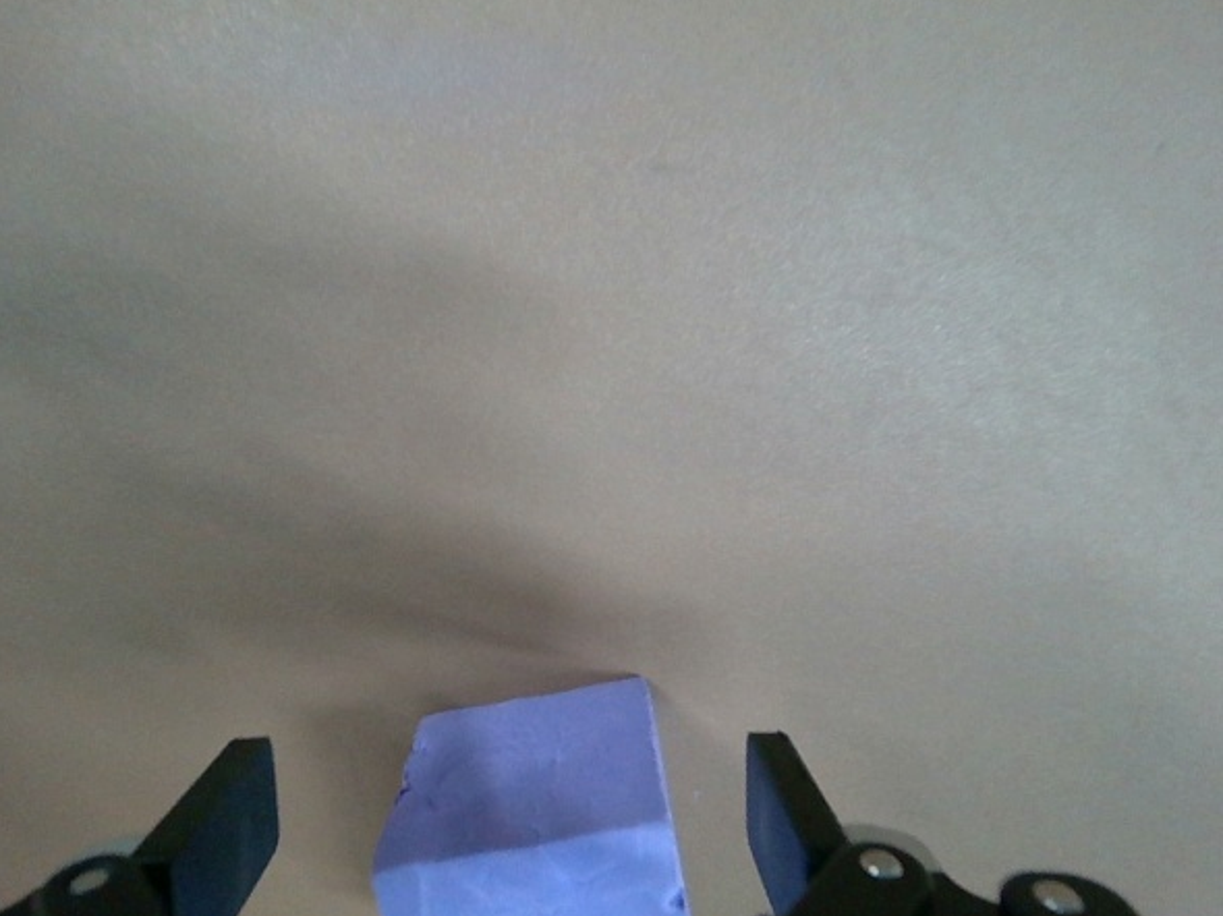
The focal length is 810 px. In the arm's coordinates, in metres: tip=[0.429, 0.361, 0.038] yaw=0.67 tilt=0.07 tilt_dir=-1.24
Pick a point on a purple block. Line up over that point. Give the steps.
Purple block: at (529, 821)
Going straight down, the gripper lands at: (524, 655)
Offset right in the image ≈ 0.004 m
Offset up in the image ≈ -0.010 m
Image right, in the arm's axes = (cos(yaw), sin(yaw)) = (cos(0.67), sin(0.67)) = (0.784, 0.621)
Image up, in the arm's axes = (-sin(yaw), cos(yaw)) = (-0.621, 0.784)
Move = offset right * image right + offset up * image up = 0.004 * (0.784, 0.621) + (-0.010) * (-0.621, 0.784) = (0.009, -0.005) m
Goal = tip + move = (0.429, 0.361) + (0.009, -0.005) = (0.438, 0.356) m
Length of the move = sqrt(0.009^2 + (-0.005)^2) = 0.010 m
Lined up before the move (within 0.02 m)? 0.010 < 0.02, so yes
